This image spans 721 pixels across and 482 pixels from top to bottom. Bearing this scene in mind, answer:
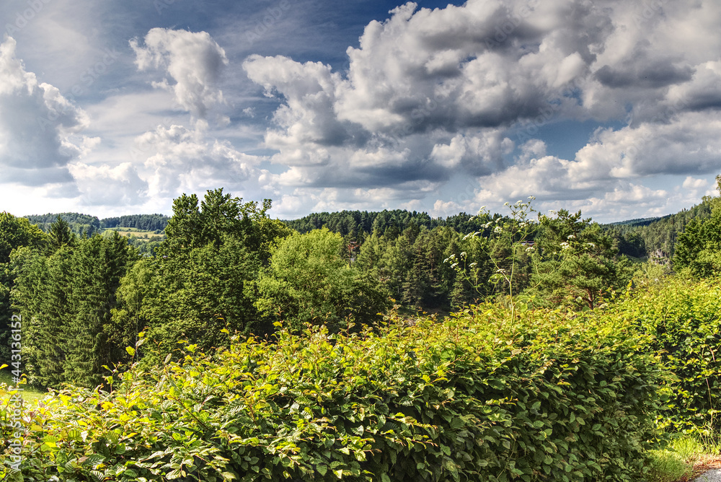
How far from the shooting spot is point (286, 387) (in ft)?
8.55

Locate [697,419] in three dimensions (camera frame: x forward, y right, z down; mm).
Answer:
(6234, 5098, 2699)

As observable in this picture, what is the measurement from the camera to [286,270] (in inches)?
1006

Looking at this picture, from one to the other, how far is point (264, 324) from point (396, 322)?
25.9 metres

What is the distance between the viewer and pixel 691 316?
6.27 meters

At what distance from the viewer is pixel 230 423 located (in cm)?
229

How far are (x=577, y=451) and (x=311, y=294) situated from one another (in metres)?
22.9

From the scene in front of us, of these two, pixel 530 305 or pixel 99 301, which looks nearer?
pixel 530 305

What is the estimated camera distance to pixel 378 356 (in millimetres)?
3029

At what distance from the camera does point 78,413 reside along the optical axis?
7.25 feet

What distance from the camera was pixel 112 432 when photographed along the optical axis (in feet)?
6.60

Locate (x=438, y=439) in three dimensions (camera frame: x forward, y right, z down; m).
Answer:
(2.90, 0.54, 1.39)

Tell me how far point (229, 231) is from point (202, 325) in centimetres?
804

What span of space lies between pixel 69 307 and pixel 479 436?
38910 mm

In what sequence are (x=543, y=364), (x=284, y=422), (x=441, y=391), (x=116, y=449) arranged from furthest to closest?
(x=543, y=364), (x=441, y=391), (x=284, y=422), (x=116, y=449)

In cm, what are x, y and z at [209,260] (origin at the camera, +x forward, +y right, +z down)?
(2558, -937, 123)

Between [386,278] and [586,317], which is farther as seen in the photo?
[386,278]

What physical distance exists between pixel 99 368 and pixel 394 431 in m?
35.9

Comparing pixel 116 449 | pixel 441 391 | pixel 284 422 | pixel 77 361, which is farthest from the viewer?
pixel 77 361

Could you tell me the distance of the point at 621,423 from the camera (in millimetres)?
4098

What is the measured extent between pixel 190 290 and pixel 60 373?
1873cm

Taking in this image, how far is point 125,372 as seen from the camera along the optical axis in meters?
2.71

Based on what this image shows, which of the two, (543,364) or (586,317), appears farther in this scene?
(586,317)
